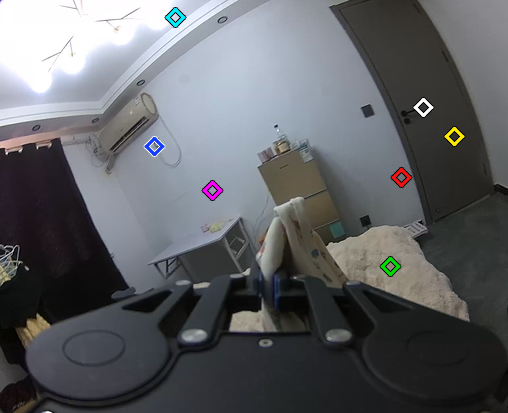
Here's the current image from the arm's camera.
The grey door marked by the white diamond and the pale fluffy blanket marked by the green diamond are 1.82 m apart.
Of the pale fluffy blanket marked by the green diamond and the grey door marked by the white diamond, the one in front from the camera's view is the pale fluffy blanket.
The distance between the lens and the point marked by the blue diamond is 2.65 m.
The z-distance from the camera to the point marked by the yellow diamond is 1.68 m.
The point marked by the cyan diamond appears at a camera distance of 1.74 m.
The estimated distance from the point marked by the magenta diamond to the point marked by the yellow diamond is 2.52 m.
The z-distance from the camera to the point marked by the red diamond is 1.97 m.
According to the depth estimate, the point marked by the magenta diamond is 2.56 m from the camera.
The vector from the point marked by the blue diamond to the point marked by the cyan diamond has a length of 1.48 m.
